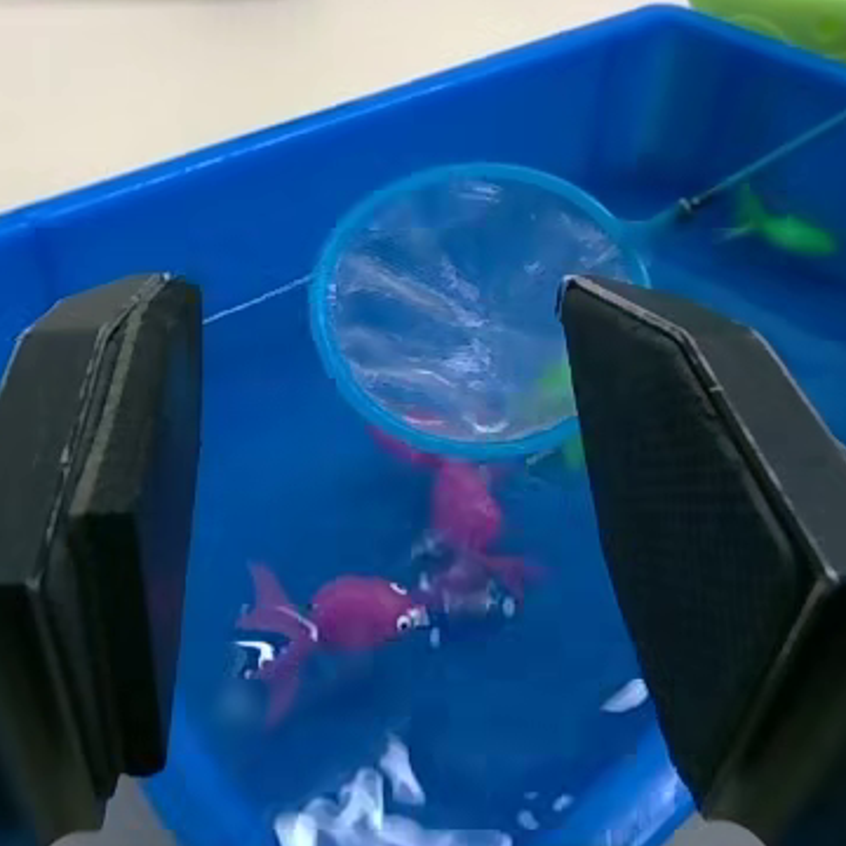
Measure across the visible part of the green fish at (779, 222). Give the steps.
Physical size ≈ 3.5 cm
Opposite edges: (736, 210), (835, 238)
Size in pixels = √((835 − 736)² + (238 − 210)²) = 103 px
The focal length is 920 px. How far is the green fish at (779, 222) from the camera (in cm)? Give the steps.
Depth = focal length × physical size / size in pixels = 920 × 3.5 / 103 = 31.3 cm
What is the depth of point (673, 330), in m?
0.073
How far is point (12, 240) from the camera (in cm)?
23.0
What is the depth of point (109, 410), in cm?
6.4
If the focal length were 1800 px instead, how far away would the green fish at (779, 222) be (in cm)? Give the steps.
Depth = focal length × physical size / size in pixels = 1800 × 3.5 / 103 = 61.2 cm
